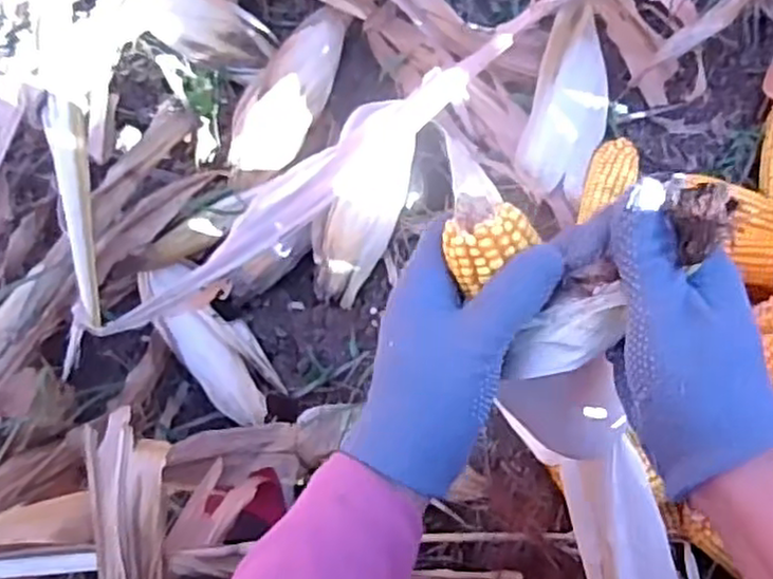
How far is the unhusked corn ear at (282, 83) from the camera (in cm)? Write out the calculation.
Edge pixels: (336, 11), (241, 178)
Real span ≈ 22.2 cm
Span in the image = √((336 - 241)² + (178 - 11)²) = 192 px
Focal length ≈ 740 px
Distance from the camera = focal length × real span / span in the image = 740 × 22.2 / 192 = 85.6 cm
